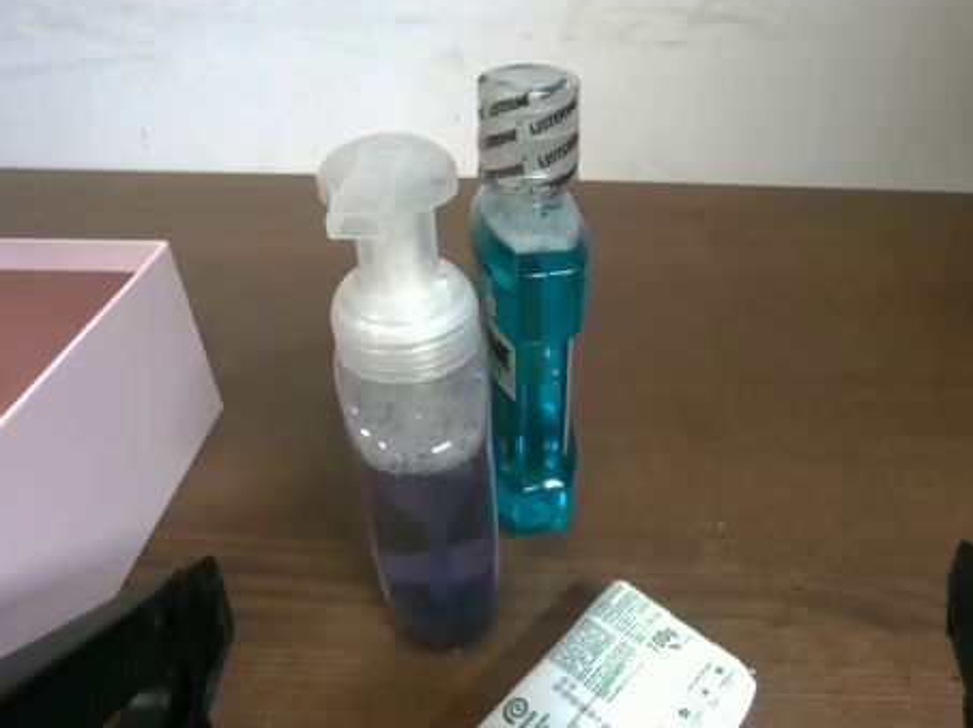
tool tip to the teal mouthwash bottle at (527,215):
141 mm
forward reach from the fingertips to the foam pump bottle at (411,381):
92 mm
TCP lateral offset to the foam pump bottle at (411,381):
40 mm to the left
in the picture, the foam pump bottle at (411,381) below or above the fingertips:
above
